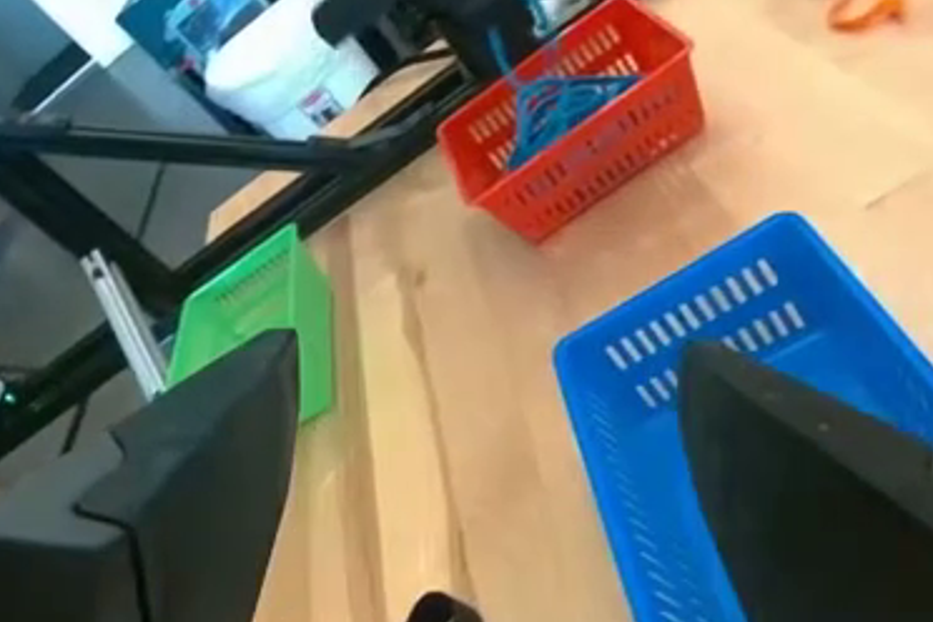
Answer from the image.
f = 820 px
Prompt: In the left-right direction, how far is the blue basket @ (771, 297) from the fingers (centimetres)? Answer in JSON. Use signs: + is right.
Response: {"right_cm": 13.1}

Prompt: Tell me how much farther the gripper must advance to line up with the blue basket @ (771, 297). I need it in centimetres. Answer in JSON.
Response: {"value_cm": 20.1}

